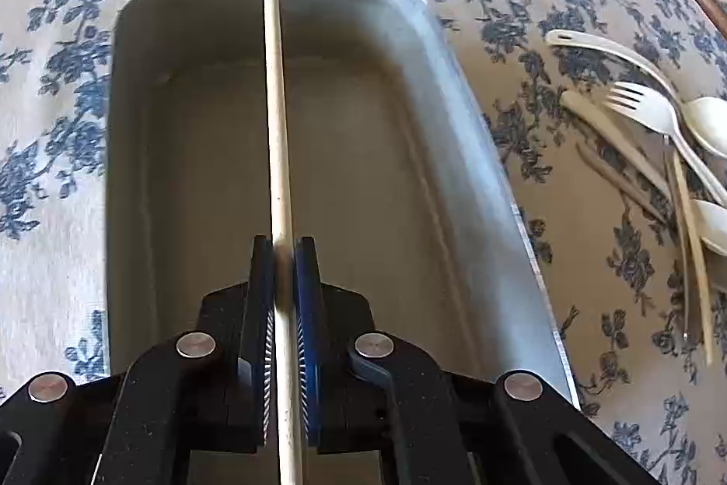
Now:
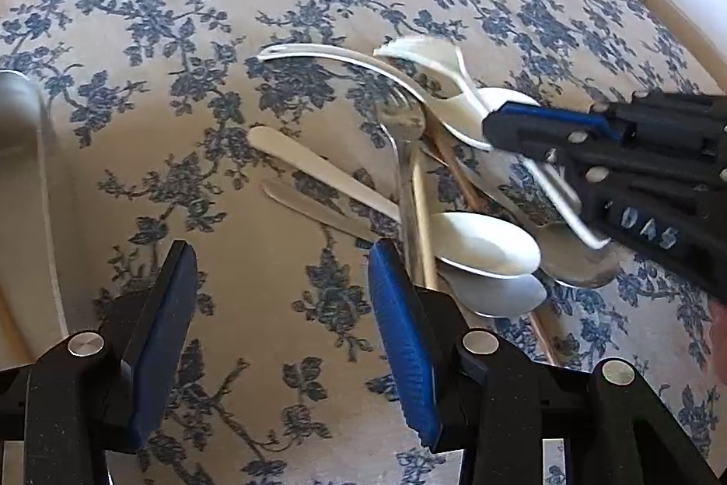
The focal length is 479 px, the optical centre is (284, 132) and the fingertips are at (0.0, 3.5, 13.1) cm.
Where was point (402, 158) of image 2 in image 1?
[664, 145]
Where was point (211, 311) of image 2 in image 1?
[550, 259]
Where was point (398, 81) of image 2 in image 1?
[656, 76]
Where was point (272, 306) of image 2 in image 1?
[591, 259]
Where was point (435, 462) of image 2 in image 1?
[683, 409]
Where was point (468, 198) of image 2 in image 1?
[706, 191]
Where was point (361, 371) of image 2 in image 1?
[649, 326]
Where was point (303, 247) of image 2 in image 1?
[610, 209]
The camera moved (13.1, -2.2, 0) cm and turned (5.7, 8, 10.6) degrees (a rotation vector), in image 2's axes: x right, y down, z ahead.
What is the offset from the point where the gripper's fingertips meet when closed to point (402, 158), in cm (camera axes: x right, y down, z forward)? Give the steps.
Match in image 1: (664, 145)
Lens distortion: too large to triangulate
Depth ~ 24.8 cm
Right of the camera = (x - centre x) * depth / focal length = (402 - 284) * 24.8 / 479 = 6.1 cm
Down from the camera = (y - centre y) * depth / focal length = (158 - 132) * 24.8 / 479 = 1.3 cm
From the fingertips = (right, down, depth) - fingertips = (6.1, 1.3, 24.8) - (0.0, 3.5, 13.1) = (6.1, -2.2, 11.7) cm
Is that point where the fingertips would close? no
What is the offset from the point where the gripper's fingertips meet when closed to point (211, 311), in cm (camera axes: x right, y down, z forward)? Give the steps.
Match in image 1: (550, 259)
Lens distortion: too large to triangulate
Depth ~ 19.1 cm
Right of the camera ~ -3.1 cm
Down from the camera ~ 7.5 cm
From the fingertips = (right, down, depth) - fingertips = (-3.1, 7.5, 19.1) - (0.0, 3.5, 13.1) = (-3.1, 4.0, 6.0) cm
Is that point where the fingertips would close? no
